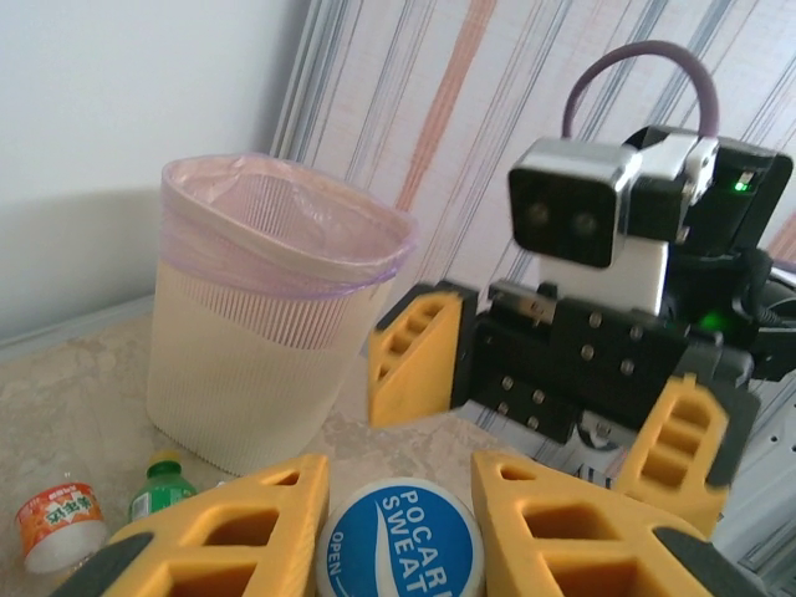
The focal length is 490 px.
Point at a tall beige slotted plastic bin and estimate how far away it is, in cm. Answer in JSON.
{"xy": [282, 258], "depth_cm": 41.2}
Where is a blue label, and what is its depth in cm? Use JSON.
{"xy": [402, 544], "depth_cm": 7.9}
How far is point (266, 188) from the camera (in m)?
0.632
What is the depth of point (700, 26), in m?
0.621
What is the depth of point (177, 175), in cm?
48.2
